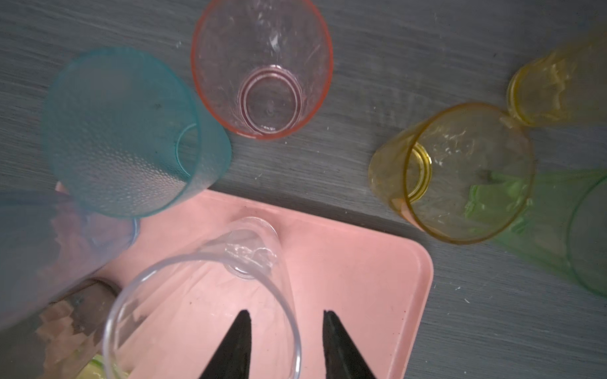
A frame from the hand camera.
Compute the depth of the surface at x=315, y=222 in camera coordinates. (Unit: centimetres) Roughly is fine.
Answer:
23 cm.
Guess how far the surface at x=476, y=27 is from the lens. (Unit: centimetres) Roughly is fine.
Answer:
23 cm.
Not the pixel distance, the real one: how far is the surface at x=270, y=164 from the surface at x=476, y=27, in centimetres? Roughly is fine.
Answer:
24 cm.
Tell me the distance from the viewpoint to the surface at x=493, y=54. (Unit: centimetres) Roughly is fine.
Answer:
24 cm.
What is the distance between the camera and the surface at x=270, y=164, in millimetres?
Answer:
225 mm.
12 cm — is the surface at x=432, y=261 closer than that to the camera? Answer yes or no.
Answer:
No.
